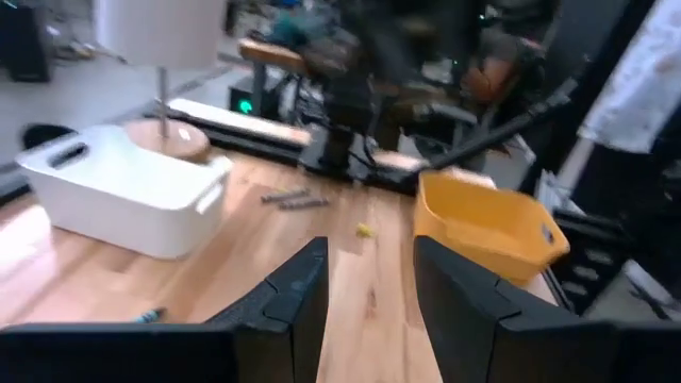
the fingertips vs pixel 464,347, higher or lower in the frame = higher
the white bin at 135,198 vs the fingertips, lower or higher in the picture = higher
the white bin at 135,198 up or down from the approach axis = down
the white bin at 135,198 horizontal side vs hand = left
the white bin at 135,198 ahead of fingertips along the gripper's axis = 0.238 m
